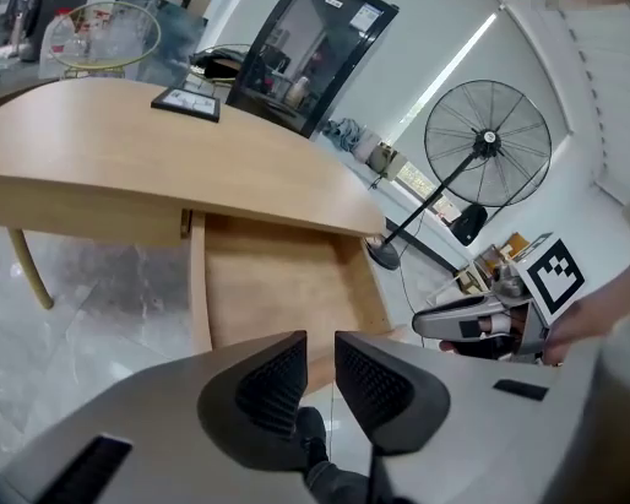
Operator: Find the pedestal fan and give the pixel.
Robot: x=488, y=146
